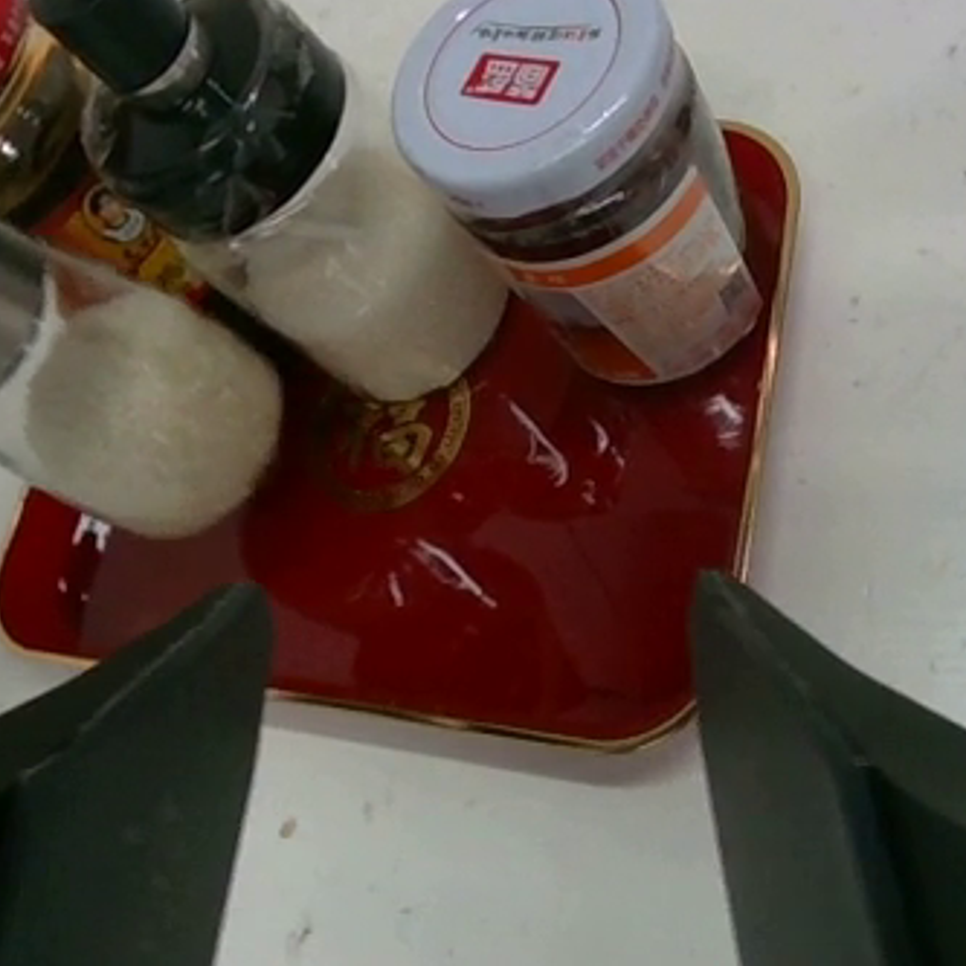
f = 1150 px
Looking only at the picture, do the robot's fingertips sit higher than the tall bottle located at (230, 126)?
No.
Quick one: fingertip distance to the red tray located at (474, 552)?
15.6 centimeters.
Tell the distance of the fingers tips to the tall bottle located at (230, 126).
14.2 centimeters.
